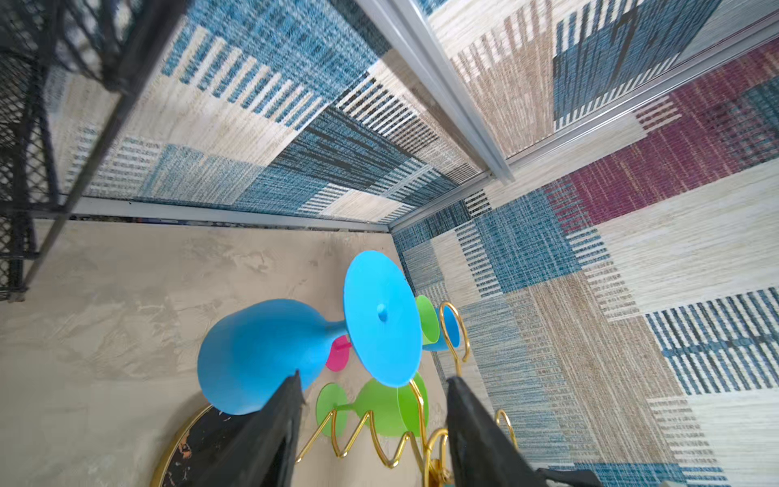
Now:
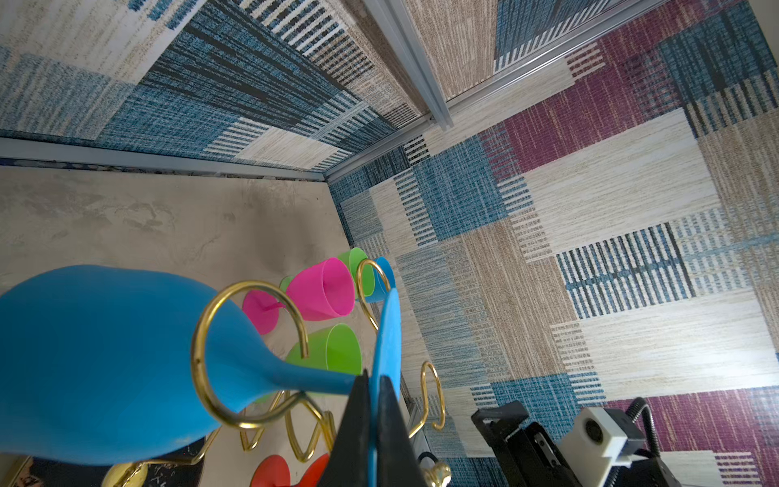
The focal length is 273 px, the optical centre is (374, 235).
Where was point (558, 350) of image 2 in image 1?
[662, 432]
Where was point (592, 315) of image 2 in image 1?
[704, 392]
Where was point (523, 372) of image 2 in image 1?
[617, 455]
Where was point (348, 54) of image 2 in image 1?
[418, 131]
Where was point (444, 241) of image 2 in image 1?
[509, 293]
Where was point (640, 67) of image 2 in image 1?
[725, 116]
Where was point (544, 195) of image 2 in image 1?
[623, 248]
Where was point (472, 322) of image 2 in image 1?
[546, 384]
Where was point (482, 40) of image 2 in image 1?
[539, 108]
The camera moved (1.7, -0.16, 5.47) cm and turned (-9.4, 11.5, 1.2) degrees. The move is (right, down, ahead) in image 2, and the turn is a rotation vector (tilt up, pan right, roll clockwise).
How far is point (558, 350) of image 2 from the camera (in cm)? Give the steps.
In image 1: (662, 432)
Lens distortion: small, but non-square pixels can throw off triangulation
Depth by eye ≈ 69.2 cm
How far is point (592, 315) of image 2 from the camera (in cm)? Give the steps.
In image 1: (704, 392)
Lens distortion: small, but non-square pixels can throw off triangulation
Depth by eye ≈ 65.3 cm
